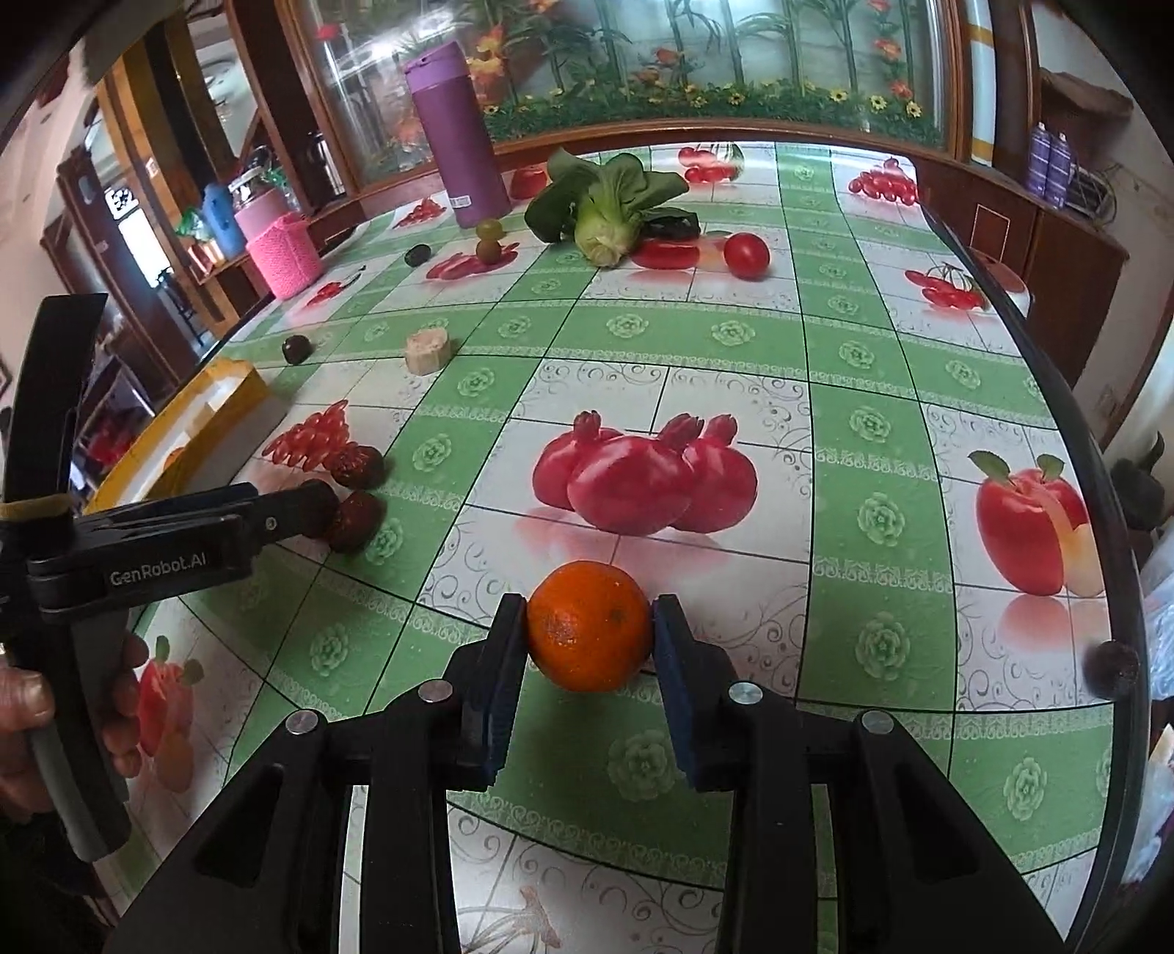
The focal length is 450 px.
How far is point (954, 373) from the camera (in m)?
0.173
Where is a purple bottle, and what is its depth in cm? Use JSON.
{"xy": [467, 173], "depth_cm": 37.4}
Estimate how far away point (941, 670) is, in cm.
10.2
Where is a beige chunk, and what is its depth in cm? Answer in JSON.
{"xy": [430, 349], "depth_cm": 23.8}
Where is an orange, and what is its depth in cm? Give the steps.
Position in the image: (588, 617)
Edges: (527, 626), (651, 626)
Size in the image = 651 - 527 = 124 px
Actual size ~ 3.1 cm
Depth = focal length * actual size / size in the image = 450 * 3.1 / 124 = 11.2 cm
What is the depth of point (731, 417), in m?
0.182
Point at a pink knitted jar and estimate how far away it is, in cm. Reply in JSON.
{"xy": [283, 253], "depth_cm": 40.6}
